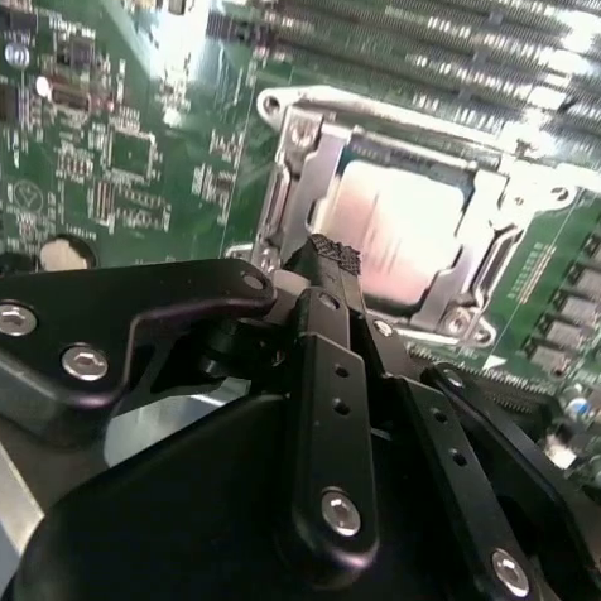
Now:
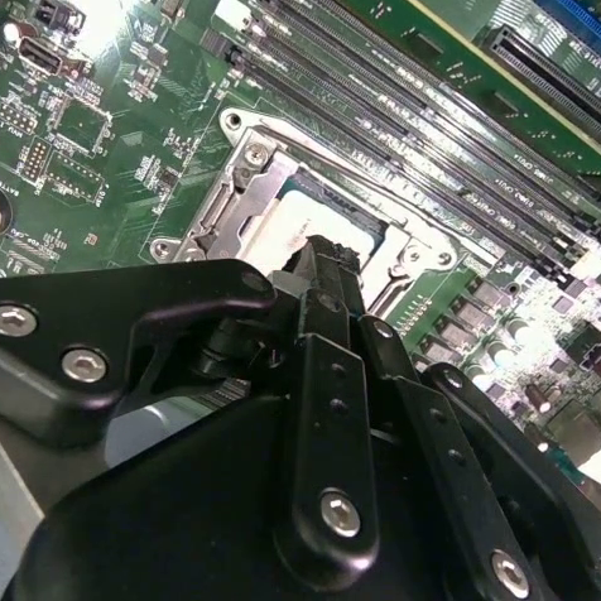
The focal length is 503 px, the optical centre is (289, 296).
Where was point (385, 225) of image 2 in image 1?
[472, 173]
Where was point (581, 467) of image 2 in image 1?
out of view
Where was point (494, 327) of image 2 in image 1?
out of view
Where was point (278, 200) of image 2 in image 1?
[339, 176]
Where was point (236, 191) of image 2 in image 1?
[293, 178]
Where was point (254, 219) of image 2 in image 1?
[319, 203]
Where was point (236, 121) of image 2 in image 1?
[275, 104]
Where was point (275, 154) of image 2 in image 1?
[323, 127]
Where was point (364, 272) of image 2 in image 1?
[460, 233]
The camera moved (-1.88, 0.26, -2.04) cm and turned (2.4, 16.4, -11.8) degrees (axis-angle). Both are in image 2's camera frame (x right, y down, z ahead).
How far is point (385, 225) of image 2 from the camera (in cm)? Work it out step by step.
Match in image 1: (472, 173)
Lens distortion: small
With the camera's turn undone = (472, 173) rotated by (-2.4, -16.4, 11.8) degrees = (338, 225)
Disparity in x = 338 - 385 = -47 px
Pixels from centre = 338 - 289 = 49 px
Depth = (focal length * move right - pixels from centre * move ahead) / disparity = (503 * (-1.88) - 49 * (-2.04)) / (-47) = (-945.64 - (-99.96)) / (-47) = -845.68 / (-47) = 18.0 cm
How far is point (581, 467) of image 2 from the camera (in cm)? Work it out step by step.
Match in image 1: out of view, so can't triangulate
Depth by eye: about 19.8 cm
